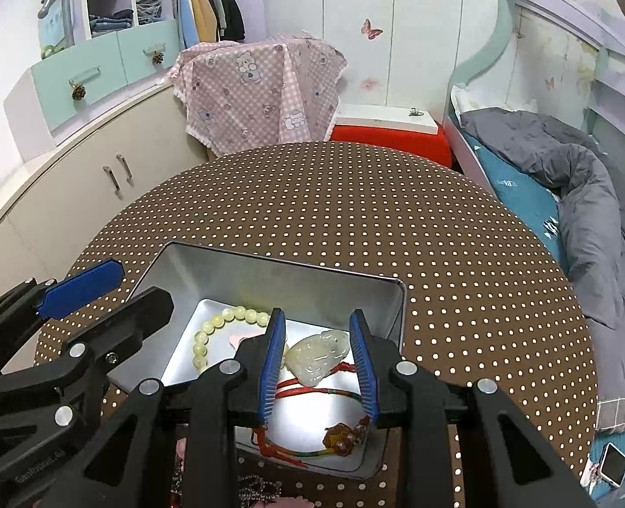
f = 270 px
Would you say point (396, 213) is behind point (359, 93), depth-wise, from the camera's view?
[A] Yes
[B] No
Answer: [B] No
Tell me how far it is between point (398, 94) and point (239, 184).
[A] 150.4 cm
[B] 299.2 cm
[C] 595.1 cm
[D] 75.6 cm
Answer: [A] 150.4 cm
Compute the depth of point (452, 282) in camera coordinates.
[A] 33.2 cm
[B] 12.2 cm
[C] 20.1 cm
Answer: [C] 20.1 cm
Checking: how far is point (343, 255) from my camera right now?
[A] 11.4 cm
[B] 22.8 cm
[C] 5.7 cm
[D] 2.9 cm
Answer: [B] 22.8 cm
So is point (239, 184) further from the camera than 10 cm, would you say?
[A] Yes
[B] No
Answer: [A] Yes
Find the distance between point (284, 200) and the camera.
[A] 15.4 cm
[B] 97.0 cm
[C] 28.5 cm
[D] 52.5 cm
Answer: [C] 28.5 cm
